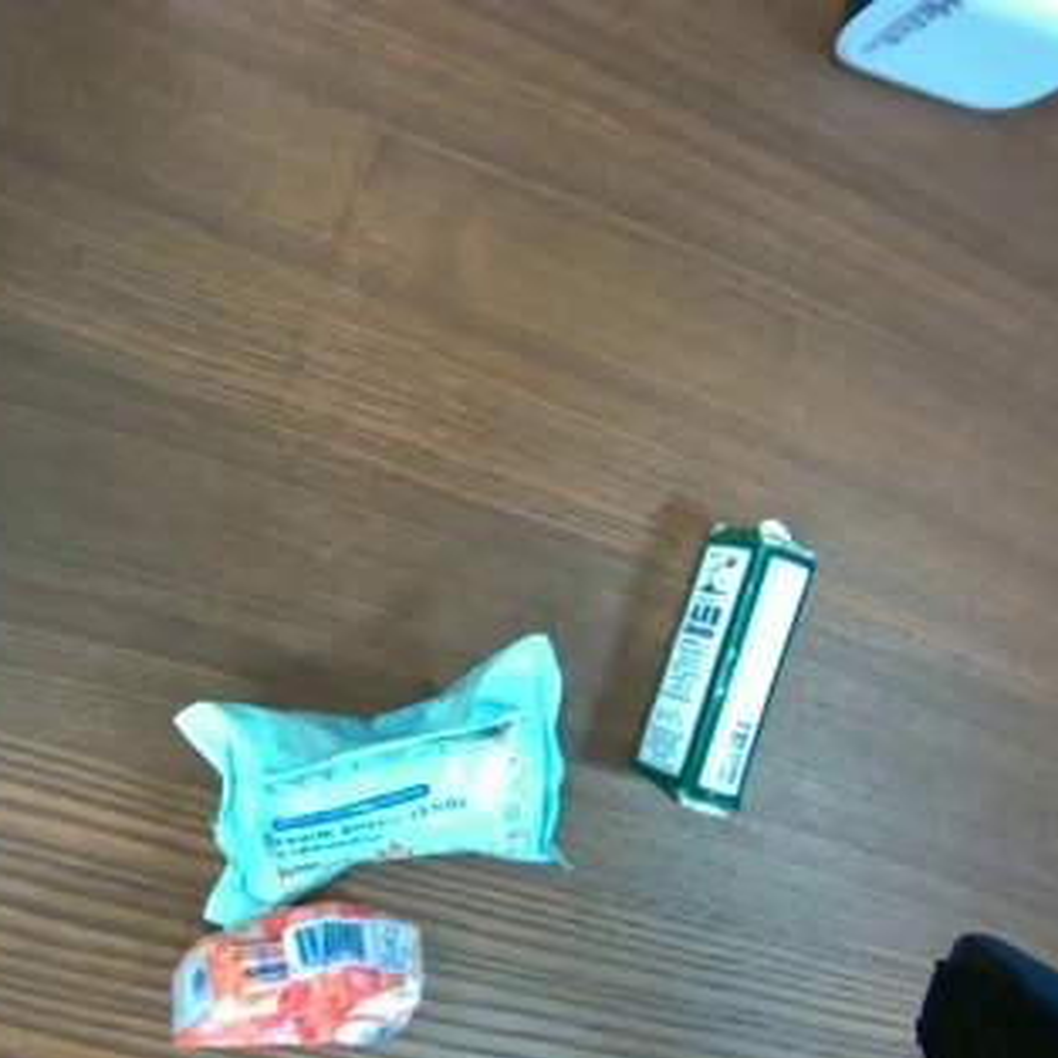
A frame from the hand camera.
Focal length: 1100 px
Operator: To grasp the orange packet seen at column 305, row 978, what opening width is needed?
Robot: A gripper closing on the orange packet seen at column 305, row 978 needs an opening of about 4.0 cm.
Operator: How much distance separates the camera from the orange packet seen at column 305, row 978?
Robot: The z-distance from the camera to the orange packet seen at column 305, row 978 is 33.0 cm.
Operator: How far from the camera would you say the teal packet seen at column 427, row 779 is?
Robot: The teal packet seen at column 427, row 779 has a depth from the camera of 33.6 cm.
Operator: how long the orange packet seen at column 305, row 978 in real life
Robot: Measured end to end, the orange packet seen at column 305, row 978 is approximately 7.4 cm.
